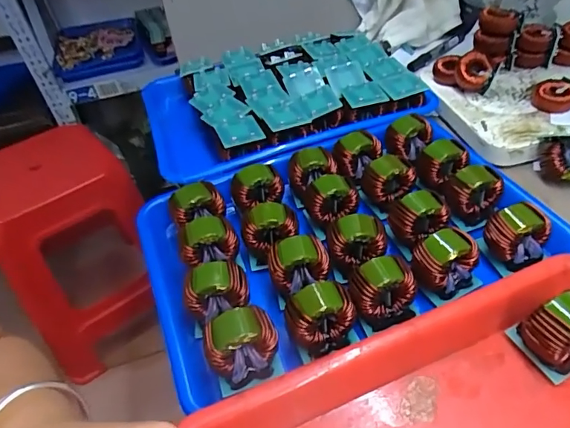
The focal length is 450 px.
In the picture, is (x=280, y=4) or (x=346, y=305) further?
(x=280, y=4)

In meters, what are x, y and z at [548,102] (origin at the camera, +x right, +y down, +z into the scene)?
(0.294, -0.124, 0.492)

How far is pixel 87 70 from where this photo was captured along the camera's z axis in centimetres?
139.7

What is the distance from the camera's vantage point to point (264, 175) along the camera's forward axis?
43.1 cm

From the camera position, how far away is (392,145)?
473 mm

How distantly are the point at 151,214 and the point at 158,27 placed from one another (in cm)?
124.3

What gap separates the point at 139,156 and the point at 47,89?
1.229 ft

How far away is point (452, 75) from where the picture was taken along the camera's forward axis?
547mm

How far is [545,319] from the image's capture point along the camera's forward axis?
29.0cm

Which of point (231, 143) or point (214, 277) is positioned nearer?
point (214, 277)

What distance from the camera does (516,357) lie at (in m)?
0.315

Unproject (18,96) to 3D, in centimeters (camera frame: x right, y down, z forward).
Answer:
(-95.1, -42.2, 170.8)

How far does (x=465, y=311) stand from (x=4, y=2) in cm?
139.6

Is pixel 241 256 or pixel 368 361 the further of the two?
pixel 241 256

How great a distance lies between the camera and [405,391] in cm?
30.7

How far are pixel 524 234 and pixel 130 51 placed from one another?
1.416 meters

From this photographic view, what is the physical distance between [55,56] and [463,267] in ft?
4.886

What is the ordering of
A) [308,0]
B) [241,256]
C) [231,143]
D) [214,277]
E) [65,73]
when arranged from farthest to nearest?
[65,73] → [308,0] → [231,143] → [241,256] → [214,277]

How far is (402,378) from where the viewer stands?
31.3cm

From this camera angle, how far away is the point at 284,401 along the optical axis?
28.5 cm

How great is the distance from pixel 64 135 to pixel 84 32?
65.5 centimetres

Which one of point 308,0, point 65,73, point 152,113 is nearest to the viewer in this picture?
point 152,113

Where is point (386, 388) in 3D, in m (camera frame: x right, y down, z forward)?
(0.070, 0.121, 0.309)
